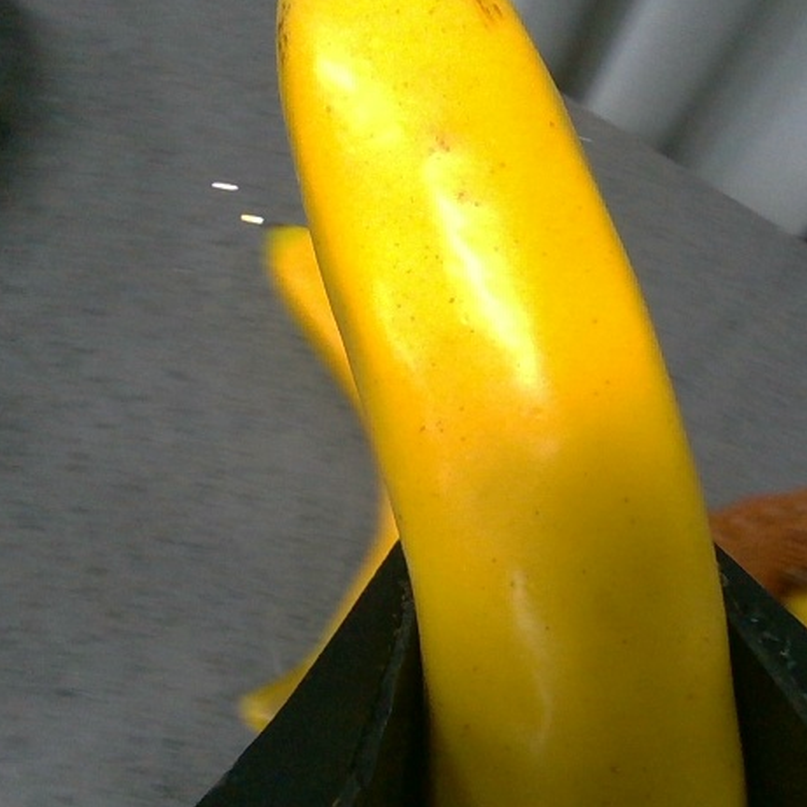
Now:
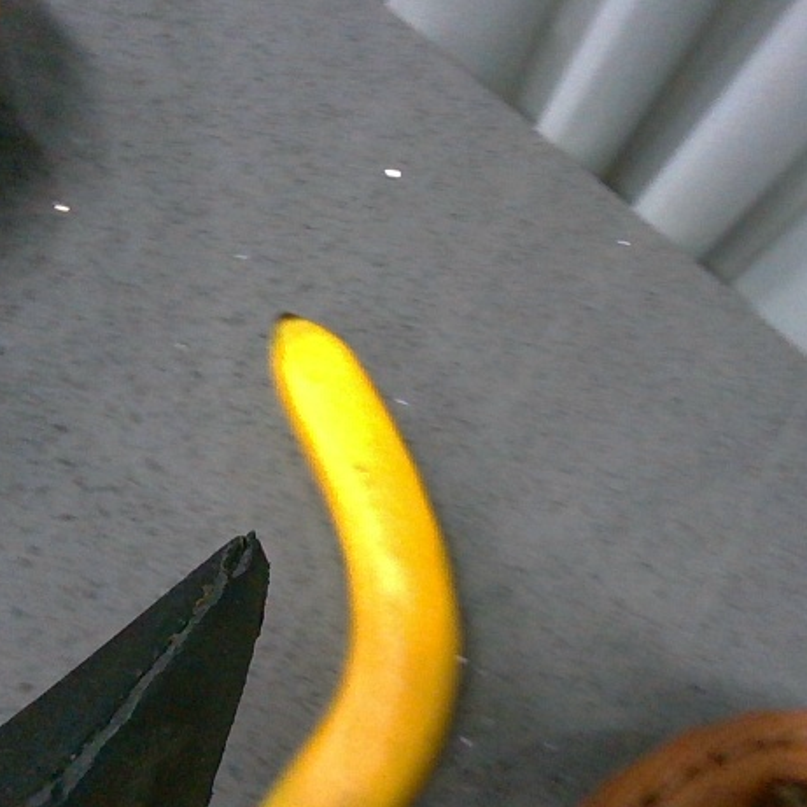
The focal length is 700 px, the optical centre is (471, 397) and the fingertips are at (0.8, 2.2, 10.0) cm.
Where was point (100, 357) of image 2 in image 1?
[109, 286]
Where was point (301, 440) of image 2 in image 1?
[311, 337]
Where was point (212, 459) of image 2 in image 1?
[230, 364]
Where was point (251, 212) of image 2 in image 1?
[224, 146]
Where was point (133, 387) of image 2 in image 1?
[145, 309]
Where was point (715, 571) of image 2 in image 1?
[713, 415]
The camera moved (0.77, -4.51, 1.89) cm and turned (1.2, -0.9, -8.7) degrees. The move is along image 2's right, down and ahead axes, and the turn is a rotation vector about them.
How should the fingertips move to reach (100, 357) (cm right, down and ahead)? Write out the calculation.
In image 1: (109, 286)
Lens distortion: small
Corrected for the turn = (109, 286) rotated by (-1.2, 0.9, 8.7) degrees = (144, 250)
Parallax in y = 250 - 357 = -107 px
Pixels from centre = 250 - 397 = -147 px
Depth = (focal length * move down - pixels from centre * move ahead) / parallax = (700 * (-4.51) - (-147) * 1.89) / (-107) = (-3157 - (-277.83)) / (-107) = -2879.17 / (-107) = 26.9 cm
Right of the camera = (x - centre x) * depth / focal length = (100 - 471) * 26.9 / 700 = -14.3 cm
Down from the camera = (y - centre y) * depth / focal length = (357 - 397) * 26.9 / 700 = -1.5 cm
Offset = (right, down, depth) - fingertips = (-14.3, -1.5, 26.9) - (0.8, 2.2, 10.0) = (-15.1, -3.7, 16.9) cm
Between the fingers? no
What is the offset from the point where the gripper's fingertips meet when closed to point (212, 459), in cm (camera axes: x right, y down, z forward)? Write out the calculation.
In image 1: (230, 364)
Lens distortion: small
Corrected for the turn = (230, 364) rotated by (-1.2, 0.9, 8.7) degrees = (249, 344)
Parallax in y = 344 - 459 = -115 px
Pixels from centre = 344 - 397 = -53 px
Depth = (focal length * move down - pixels from centre * move ahead) / parallax = (700 * (-4.51) - (-53) * 1.89) / (-115) = (-3157 - (-100.17)) / (-115) = -3056.83 / (-115) = 26.6 cm
Right of the camera = (x - centre x) * depth / focal length = (212 - 471) * 26.6 / 700 = -9.8 cm
Down from the camera = (y - centre y) * depth / focal length = (459 - 397) * 26.6 / 700 = 2.4 cm
Offset = (right, down, depth) - fingertips = (-9.8, 2.4, 26.6) - (0.8, 2.2, 10.0) = (-10.6, 0.2, 16.6) cm
Between the fingers? no
